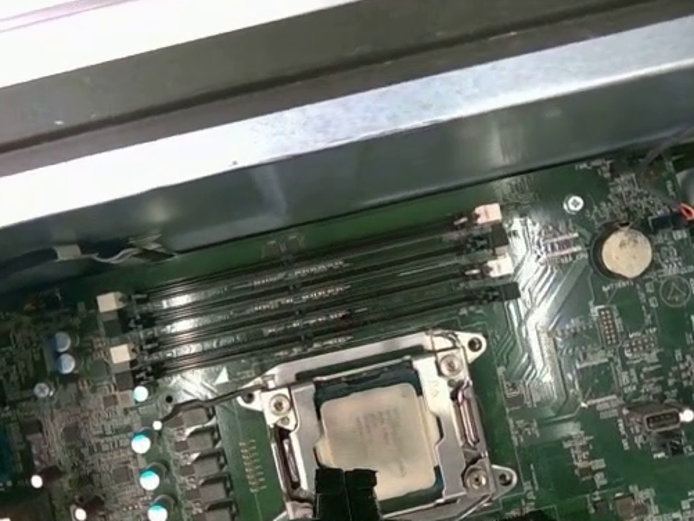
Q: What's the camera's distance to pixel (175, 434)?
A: 21.6 centimetres.
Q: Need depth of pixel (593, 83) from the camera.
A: Its depth is about 7.9 centimetres.
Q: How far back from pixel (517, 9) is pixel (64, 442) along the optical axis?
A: Just about 13.8 centimetres.
